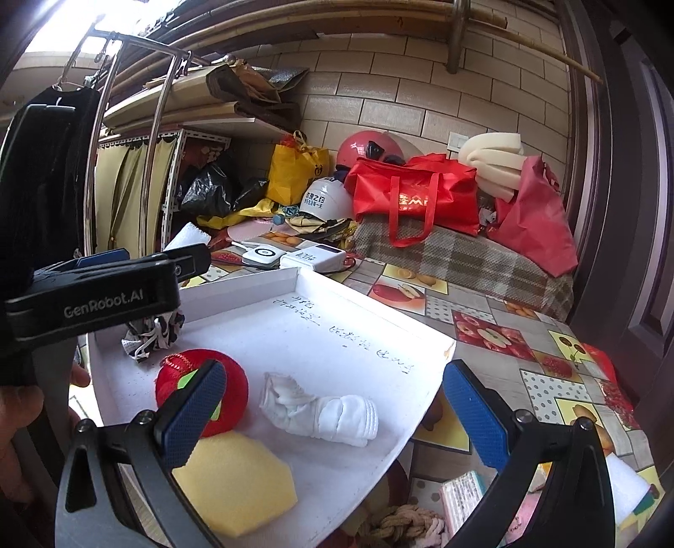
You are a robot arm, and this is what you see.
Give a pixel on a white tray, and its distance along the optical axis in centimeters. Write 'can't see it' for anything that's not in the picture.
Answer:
270,283, 35cm
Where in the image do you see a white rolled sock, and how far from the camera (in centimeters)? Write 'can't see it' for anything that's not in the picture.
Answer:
337,413, 16cm
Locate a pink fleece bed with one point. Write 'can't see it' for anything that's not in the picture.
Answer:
can't see it
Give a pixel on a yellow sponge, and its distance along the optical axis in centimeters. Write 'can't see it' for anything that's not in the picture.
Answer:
236,485, 10cm
